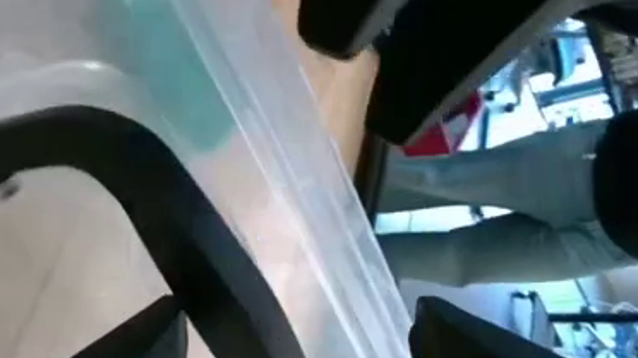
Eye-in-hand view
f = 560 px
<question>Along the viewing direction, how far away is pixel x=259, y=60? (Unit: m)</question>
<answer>0.436 meters</answer>
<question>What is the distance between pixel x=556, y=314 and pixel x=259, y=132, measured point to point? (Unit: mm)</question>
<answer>3730 millimeters</answer>
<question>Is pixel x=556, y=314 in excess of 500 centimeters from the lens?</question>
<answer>nope</answer>
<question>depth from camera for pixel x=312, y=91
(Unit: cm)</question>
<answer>49.1 centimeters</answer>
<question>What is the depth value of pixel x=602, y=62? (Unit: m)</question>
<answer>2.308 meters</answer>
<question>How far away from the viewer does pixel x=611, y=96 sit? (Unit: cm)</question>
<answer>238.5 centimeters</answer>
